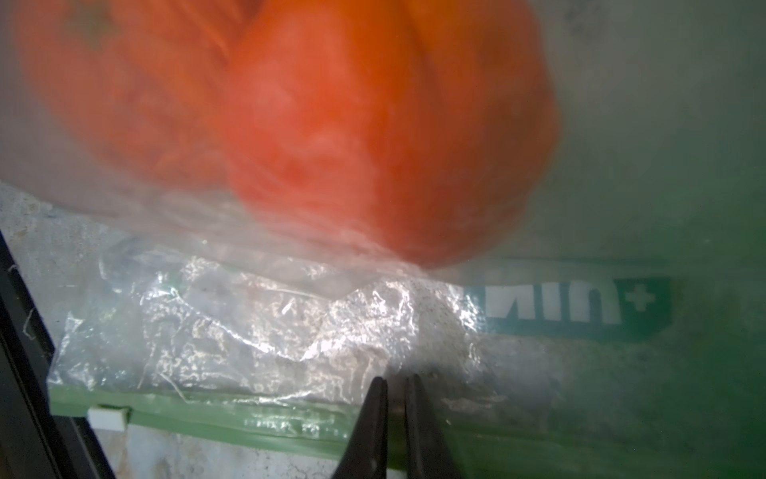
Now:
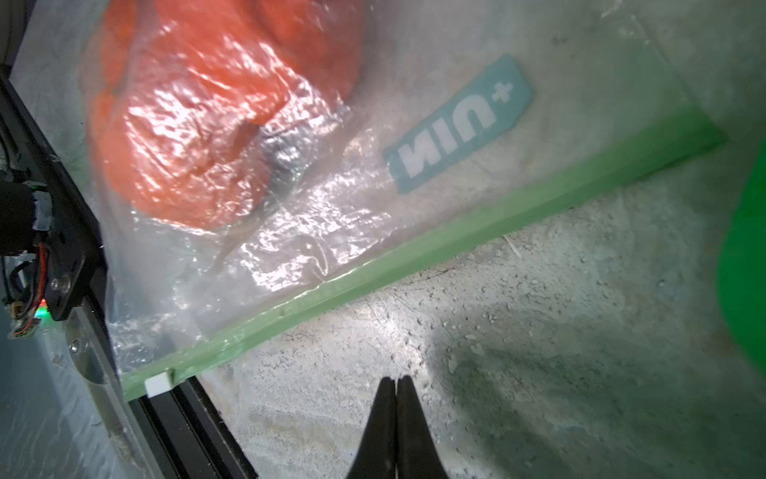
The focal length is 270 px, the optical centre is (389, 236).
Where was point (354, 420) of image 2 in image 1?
out of view
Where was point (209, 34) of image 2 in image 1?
moved
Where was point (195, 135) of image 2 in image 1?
moved
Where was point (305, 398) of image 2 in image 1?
out of view
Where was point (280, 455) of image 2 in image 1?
out of view
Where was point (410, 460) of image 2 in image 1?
on the gripper
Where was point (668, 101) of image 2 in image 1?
out of view
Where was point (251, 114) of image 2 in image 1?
moved
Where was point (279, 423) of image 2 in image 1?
out of view
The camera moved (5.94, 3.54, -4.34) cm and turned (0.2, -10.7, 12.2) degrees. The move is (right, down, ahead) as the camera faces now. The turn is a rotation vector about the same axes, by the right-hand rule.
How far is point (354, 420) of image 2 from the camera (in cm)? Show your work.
Same point in image 1: out of view, so can't triangulate
Depth by eye ≈ 12.6 cm
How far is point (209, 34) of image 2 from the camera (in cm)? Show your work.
Same point in image 1: it moved, so can't triangulate
Depth by eye ≈ 8.8 cm
